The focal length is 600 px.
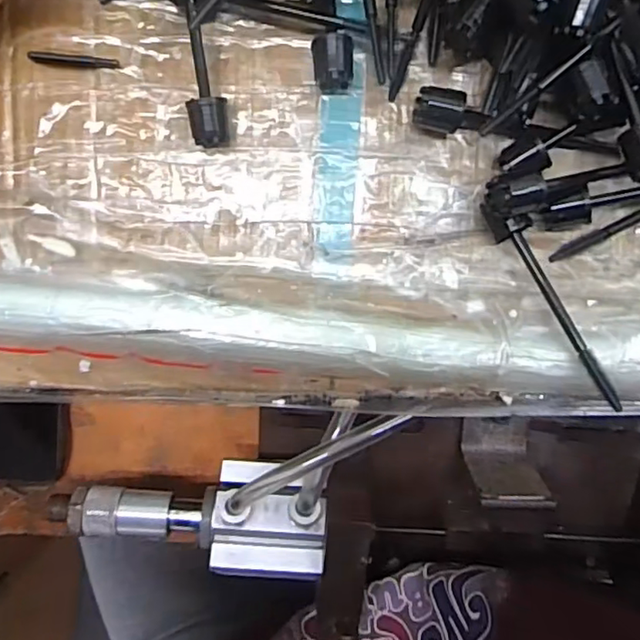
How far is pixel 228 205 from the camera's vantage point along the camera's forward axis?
22.8 centimetres

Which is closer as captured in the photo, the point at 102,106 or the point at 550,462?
the point at 102,106

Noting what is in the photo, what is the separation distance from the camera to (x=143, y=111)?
22.6 centimetres

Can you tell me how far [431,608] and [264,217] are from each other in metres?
0.210

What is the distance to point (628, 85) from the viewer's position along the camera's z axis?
0.202 m

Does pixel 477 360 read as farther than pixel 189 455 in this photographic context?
No

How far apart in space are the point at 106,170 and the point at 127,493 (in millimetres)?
162

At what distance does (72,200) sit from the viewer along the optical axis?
22.7cm

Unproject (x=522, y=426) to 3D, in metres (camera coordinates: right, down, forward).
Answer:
(0.107, 0.056, 0.314)

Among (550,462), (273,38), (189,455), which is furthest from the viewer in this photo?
(189,455)

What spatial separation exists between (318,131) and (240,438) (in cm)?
20.7

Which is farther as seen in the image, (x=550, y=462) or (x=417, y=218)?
(x=550, y=462)

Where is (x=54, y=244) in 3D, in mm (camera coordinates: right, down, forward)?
(-100, -29, 225)

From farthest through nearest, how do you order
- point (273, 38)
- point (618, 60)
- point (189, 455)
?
point (189, 455) > point (273, 38) > point (618, 60)

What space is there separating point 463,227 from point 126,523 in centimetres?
21.3

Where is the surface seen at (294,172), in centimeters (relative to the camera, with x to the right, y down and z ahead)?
(-1.0, -5.6, 22.7)

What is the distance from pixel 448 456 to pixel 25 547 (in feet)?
2.408

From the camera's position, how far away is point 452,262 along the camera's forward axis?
22.6cm

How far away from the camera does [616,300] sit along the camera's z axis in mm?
224

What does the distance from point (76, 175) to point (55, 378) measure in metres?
0.079

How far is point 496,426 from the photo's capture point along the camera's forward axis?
0.312 m

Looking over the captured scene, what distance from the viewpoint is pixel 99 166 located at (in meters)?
0.226

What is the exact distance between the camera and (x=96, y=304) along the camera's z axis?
0.217m
